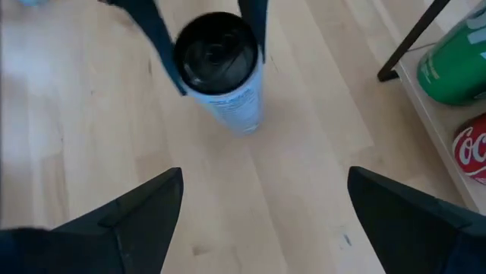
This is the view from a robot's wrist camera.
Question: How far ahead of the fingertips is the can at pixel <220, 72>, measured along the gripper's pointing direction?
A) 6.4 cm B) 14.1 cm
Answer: A

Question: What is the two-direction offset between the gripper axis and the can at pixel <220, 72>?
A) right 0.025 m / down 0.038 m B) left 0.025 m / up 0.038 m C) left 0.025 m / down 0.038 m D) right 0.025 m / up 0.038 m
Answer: B

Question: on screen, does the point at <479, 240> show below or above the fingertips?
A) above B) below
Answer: B

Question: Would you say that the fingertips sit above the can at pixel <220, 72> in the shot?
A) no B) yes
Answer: A

